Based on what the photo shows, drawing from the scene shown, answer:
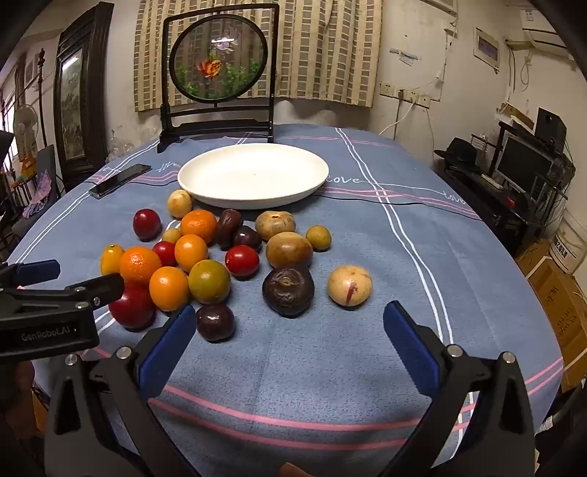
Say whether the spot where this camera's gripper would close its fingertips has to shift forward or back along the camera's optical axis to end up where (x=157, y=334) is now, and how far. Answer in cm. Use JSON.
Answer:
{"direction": "back", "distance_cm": 5.7}

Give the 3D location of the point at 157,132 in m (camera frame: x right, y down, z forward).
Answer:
(-0.883, -0.708, 1.185)

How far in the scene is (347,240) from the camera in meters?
0.262

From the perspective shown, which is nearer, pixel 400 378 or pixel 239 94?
pixel 400 378

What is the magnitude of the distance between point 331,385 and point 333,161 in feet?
1.433

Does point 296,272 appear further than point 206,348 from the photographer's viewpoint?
Yes

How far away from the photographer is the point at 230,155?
43.7 cm

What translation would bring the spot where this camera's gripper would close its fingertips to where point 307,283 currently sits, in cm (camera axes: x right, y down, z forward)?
(1.3, 0.0, 5.6)

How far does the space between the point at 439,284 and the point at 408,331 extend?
0.170m

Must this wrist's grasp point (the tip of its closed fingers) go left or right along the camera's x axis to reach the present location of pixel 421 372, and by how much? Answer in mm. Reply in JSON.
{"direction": "right", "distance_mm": 48}

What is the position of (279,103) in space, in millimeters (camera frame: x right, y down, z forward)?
(-61, -764, 1103)

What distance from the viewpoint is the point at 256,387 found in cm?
12.7

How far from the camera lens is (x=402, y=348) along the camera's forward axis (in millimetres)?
82

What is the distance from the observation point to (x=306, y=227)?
0.281m

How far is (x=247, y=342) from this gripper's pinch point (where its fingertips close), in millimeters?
61

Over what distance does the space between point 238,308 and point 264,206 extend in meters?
0.143

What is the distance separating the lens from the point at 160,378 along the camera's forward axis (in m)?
0.062

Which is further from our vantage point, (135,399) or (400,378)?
(400,378)

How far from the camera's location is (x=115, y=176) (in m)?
0.397

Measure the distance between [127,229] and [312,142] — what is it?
0.495 meters

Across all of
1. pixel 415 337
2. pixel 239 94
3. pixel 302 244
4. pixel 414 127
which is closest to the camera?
pixel 415 337

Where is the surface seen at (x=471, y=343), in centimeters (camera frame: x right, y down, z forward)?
(17.1, 9.9, 14.5)

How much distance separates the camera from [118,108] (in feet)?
3.434

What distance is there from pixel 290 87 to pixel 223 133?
0.601 meters

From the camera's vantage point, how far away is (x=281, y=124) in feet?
2.481

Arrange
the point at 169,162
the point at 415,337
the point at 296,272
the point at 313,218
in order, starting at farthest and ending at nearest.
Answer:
the point at 169,162 > the point at 313,218 > the point at 296,272 > the point at 415,337

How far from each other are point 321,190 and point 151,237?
26.5 centimetres
